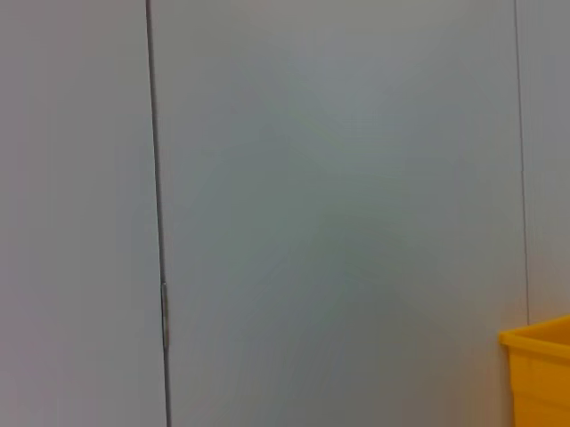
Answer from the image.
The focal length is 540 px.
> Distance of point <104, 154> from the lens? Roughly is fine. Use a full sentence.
The depth at point <104, 154> is 363 mm.
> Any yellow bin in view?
yes
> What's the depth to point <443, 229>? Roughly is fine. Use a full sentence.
The distance between the lens and point <443, 229> is 523 mm.
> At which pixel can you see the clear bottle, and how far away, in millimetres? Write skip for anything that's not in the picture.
skip
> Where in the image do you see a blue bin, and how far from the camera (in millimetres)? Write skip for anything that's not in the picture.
skip
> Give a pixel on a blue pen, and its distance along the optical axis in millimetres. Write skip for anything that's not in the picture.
skip
